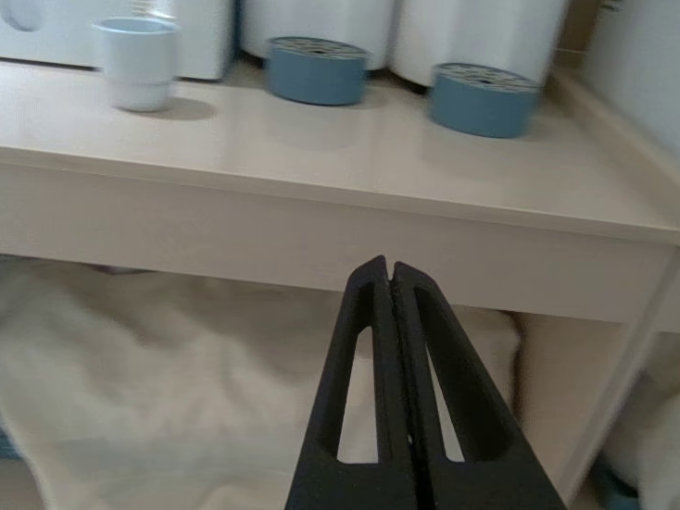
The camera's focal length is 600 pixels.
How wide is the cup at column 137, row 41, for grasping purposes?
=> 7.3cm
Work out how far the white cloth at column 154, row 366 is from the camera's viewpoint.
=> 77.0cm
